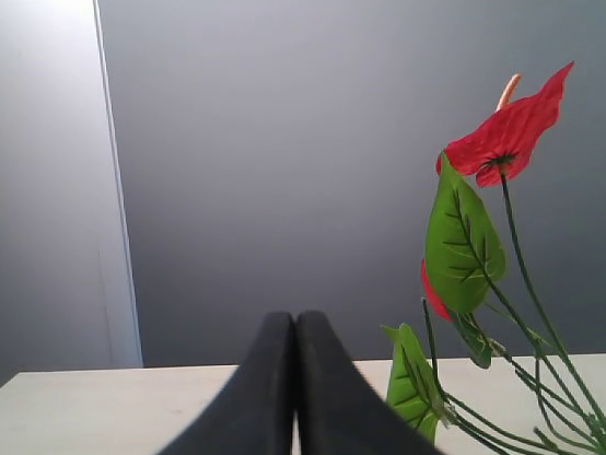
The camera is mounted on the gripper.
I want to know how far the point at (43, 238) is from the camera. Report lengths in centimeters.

84.2 cm

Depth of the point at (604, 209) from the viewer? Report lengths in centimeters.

81.8 cm

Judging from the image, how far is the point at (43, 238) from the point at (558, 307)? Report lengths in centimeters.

82.3 cm

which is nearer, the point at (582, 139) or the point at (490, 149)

the point at (490, 149)

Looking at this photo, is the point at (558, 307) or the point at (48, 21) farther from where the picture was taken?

the point at (558, 307)

